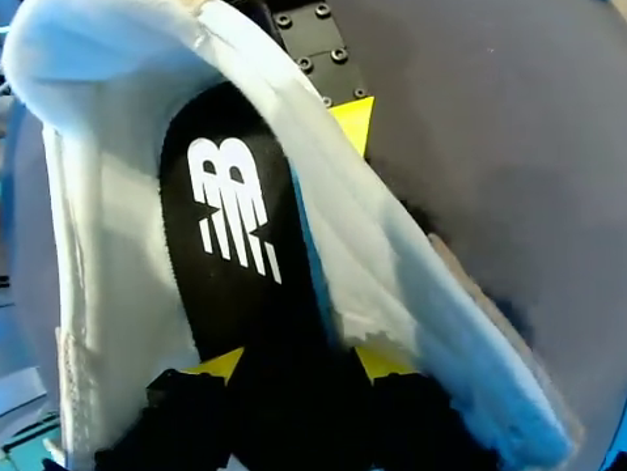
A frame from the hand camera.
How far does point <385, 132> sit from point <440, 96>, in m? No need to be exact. 0.04 metres.
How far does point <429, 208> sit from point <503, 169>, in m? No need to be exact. 0.05 metres.
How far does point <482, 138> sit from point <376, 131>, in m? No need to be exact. 0.06 metres.
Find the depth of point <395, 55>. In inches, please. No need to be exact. 5 inches.
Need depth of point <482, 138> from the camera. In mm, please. 117 millimetres.
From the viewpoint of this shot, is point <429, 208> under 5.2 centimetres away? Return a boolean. False
